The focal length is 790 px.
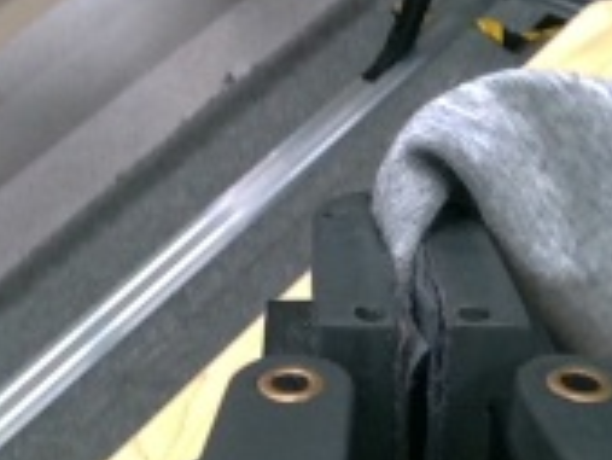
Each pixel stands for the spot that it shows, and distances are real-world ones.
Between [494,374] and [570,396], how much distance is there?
0.037 feet

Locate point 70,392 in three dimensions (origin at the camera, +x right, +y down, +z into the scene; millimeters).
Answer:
(-370, 256, 1238)

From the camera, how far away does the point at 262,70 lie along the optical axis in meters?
1.557

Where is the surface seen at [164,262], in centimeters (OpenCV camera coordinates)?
(-23.8, 5.4, 132.8)

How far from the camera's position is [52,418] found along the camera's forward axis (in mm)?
1219

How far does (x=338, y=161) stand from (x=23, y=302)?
0.600 metres

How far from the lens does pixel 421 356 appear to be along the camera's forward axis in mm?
90

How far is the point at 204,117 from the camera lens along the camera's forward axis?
1.516 metres

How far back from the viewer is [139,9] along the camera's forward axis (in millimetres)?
1793

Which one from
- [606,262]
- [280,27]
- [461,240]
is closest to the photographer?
[461,240]

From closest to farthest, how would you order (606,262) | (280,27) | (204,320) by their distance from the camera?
(606,262), (204,320), (280,27)

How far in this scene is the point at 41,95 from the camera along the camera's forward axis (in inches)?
66.26

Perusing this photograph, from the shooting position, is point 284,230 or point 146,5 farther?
point 146,5

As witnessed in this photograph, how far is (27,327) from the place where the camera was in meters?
1.320

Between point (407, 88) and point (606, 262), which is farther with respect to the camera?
point (407, 88)

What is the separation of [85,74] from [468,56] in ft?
2.679

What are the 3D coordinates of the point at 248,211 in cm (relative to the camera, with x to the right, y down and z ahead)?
(-10.0, -3.2, 135.3)

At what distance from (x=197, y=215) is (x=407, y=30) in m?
0.512

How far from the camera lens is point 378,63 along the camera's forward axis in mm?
1461

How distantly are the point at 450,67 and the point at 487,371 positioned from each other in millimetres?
1444

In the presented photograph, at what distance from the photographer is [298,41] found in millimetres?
1586

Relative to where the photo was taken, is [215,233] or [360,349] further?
[215,233]

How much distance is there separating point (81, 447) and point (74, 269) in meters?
0.328
